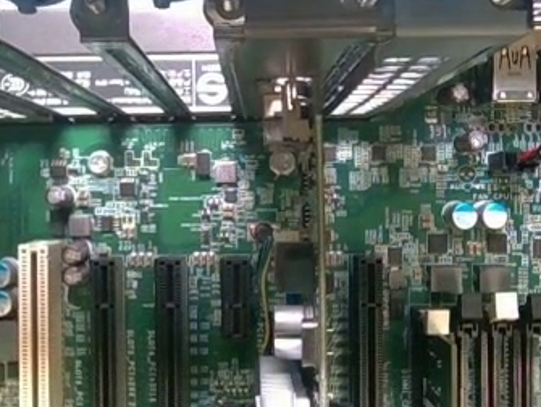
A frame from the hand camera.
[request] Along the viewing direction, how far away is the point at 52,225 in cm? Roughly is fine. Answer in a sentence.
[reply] In camera coordinates, the point at 52,225 has a depth of 20 cm.
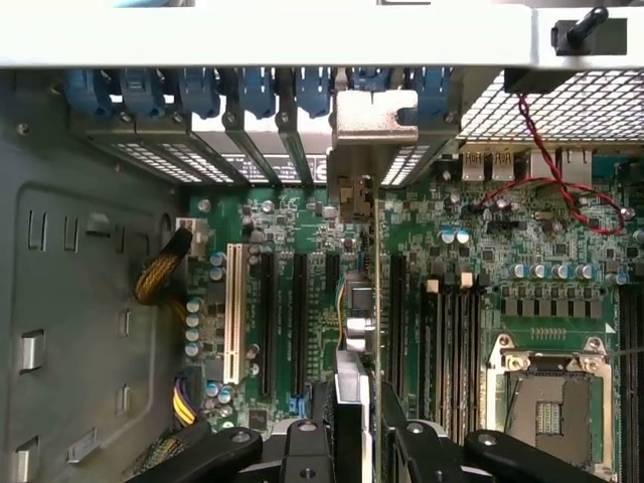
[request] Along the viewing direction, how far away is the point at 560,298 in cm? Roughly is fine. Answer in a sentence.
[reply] In camera coordinates, the point at 560,298 has a depth of 25 cm.
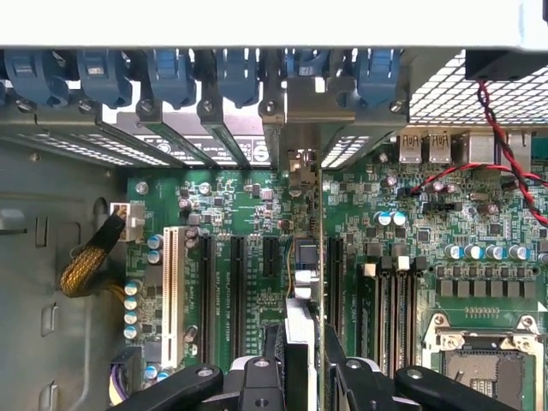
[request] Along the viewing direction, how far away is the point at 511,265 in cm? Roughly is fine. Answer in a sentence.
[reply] In camera coordinates, the point at 511,265 has a depth of 22 cm.
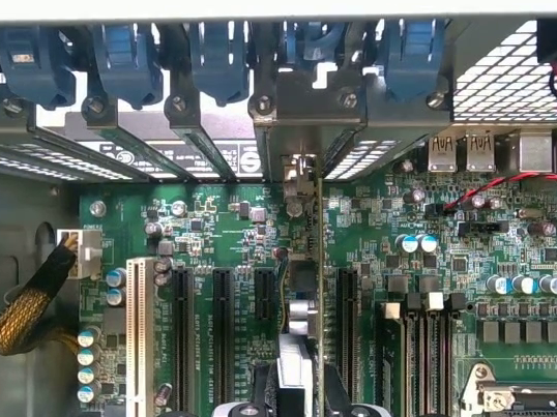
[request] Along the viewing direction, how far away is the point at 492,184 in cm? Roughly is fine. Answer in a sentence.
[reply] In camera coordinates, the point at 492,184 has a depth of 17 cm.
